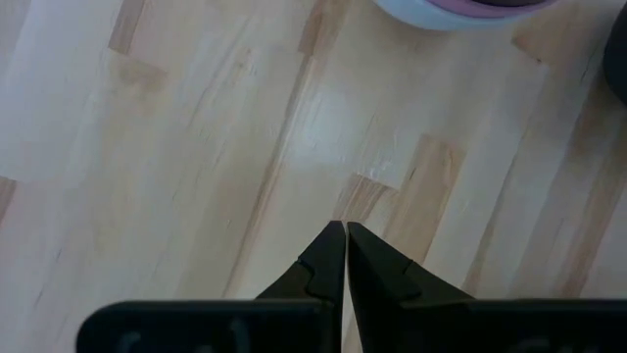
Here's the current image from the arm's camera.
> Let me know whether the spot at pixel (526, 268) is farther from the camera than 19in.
no
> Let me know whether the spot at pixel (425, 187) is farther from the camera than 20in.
no
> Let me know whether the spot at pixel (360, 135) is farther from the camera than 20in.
no
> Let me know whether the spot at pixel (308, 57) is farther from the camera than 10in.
no
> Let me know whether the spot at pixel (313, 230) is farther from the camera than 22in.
no
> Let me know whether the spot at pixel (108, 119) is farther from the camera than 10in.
no
